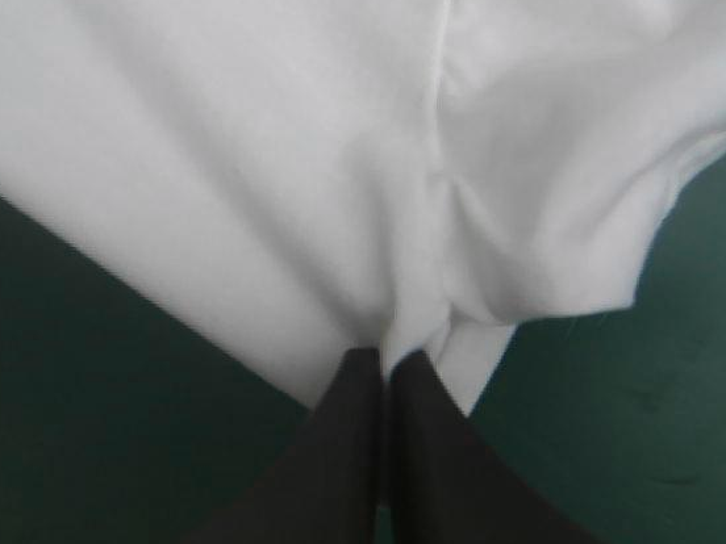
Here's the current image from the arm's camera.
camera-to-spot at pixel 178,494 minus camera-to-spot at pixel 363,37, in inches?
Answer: 2.0 inches.
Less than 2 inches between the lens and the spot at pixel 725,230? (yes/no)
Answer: No.
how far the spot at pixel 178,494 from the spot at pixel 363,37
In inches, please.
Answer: 5.0 inches.
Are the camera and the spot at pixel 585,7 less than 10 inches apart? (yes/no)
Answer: Yes.
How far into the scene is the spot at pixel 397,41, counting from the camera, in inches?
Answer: 5.1 inches.
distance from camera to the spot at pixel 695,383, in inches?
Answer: 5.8 inches.
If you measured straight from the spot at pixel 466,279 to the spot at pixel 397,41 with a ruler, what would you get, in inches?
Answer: 2.0 inches.
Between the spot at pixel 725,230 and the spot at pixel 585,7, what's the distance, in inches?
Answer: 2.3 inches.
